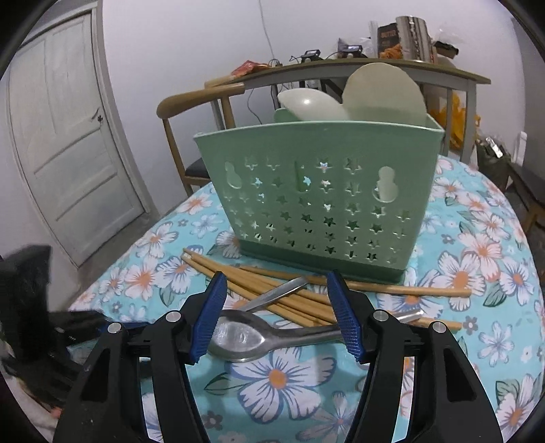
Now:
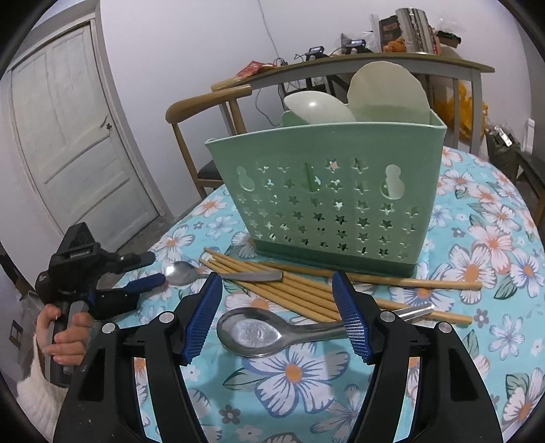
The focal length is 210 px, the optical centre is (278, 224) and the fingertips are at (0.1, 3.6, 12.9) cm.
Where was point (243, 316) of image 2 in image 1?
[226, 319]
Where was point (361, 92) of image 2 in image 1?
[358, 91]
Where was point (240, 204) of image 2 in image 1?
[226, 202]
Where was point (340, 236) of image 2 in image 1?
[328, 238]
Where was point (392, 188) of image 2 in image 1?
[384, 191]
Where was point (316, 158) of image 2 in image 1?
[307, 156]
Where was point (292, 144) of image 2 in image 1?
[283, 141]
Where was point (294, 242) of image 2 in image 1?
[279, 243]
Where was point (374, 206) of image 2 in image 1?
[365, 209]
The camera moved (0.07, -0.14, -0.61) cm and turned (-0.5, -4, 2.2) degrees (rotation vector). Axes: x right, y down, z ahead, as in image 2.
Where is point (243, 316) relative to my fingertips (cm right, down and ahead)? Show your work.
Match in image 1: (226, 319)
Lens distortion: small
Corrected for the turn = (226, 319) rotated by (0.5, 4, -2.2) degrees = (245, 317)
Shift in x = 245 − 243 = 2 px, too small to triangulate
Estimated depth ≈ 16.4 cm
Right of the camera ≈ -3.0 cm
Down from the camera ≈ 7.8 cm
Offset = (right, down, depth) − fingertips = (-3.0, 7.8, 16.4) − (0.1, 3.6, 12.9) = (-3.1, 4.2, 3.5) cm
Would closing now pinch that exact spot? no
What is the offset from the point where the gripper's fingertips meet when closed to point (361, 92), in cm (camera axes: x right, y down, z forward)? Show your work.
Match in image 1: (358, 91)
Lens distortion: too large to triangulate
Estimated depth ≈ 13.0 cm
Right of the camera ≈ 6.5 cm
Down from the camera ≈ -10.2 cm
Offset = (right, down, depth) − fingertips = (6.5, -10.2, 13.0) − (0.1, 3.6, 12.9) = (6.4, -13.8, 0.1) cm
Would closing now pinch that exact spot? no
